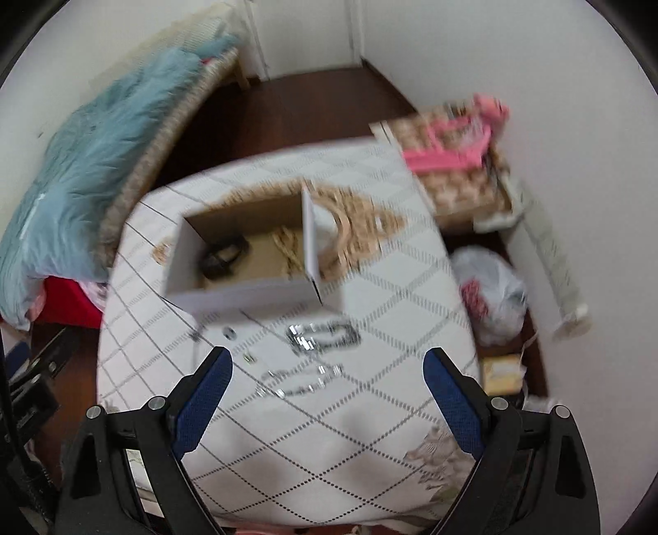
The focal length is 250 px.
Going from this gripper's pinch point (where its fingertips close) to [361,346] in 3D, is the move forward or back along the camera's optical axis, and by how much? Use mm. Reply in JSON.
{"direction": "forward", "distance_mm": 140}

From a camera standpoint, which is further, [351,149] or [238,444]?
[351,149]

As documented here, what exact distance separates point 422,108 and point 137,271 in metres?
1.373

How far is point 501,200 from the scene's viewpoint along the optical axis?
59.7cm

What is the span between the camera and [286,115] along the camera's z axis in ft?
4.382

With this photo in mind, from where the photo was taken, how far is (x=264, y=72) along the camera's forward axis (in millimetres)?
1669

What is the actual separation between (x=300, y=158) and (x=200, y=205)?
0.654ft

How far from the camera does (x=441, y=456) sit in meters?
0.202

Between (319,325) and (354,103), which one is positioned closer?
(319,325)

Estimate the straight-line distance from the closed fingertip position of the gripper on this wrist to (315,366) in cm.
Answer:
14.8

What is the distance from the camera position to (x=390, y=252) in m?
0.315

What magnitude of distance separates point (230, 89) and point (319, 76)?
0.830m

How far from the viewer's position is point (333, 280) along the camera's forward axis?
308mm

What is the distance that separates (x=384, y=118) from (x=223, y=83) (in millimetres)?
1602

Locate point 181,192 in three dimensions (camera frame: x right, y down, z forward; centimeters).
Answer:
(-29.3, -17.4, 42.8)

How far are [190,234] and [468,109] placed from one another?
0.906 metres

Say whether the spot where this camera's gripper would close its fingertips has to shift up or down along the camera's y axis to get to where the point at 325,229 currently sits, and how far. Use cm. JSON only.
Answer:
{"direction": "up", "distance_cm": 10.5}

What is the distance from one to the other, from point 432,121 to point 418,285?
0.756 m

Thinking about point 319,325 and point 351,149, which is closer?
point 319,325

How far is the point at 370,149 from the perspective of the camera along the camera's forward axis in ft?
1.348

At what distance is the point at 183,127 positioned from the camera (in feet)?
2.581

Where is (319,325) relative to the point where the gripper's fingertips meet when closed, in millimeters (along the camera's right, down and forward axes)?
(-9, 16, 156)

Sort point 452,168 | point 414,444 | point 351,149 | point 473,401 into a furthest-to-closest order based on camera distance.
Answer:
point 452,168
point 351,149
point 414,444
point 473,401

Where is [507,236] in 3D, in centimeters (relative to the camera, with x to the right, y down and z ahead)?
(58.4, -14.1, 66.2)

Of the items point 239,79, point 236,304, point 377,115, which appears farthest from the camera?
point 239,79

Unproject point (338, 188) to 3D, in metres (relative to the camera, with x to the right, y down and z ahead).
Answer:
(0.018, -0.141, 0.374)

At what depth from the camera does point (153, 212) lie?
1.375 ft
